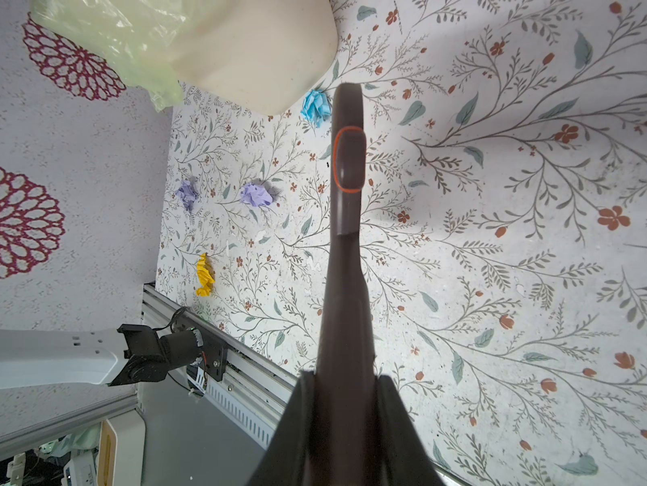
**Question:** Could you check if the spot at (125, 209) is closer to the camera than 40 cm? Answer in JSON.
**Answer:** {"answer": false}

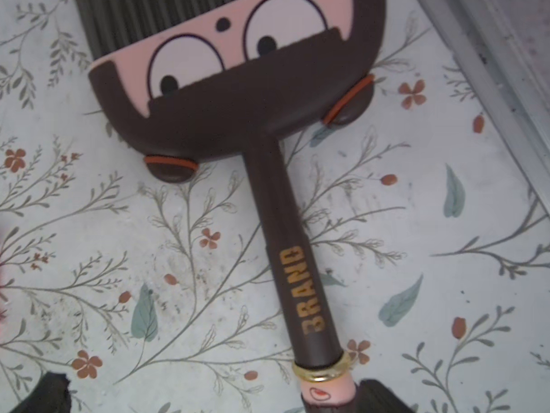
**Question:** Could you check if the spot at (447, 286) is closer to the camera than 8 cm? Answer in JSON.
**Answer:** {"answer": false}

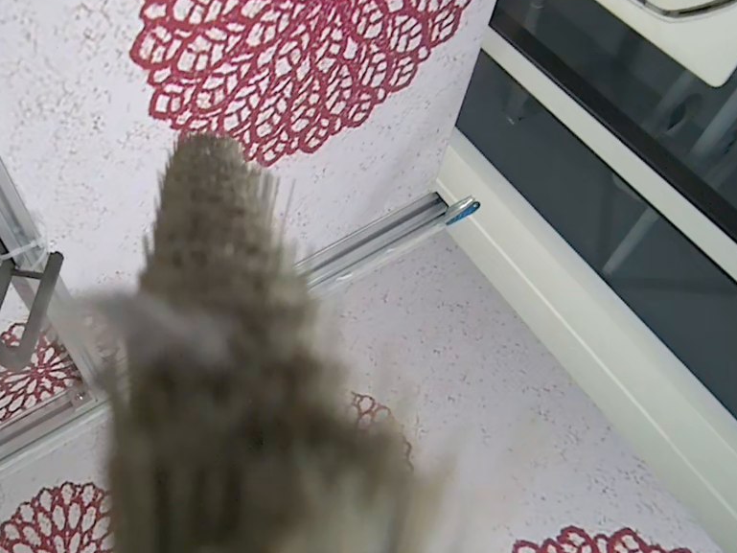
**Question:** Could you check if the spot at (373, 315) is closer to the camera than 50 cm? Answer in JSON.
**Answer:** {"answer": false}

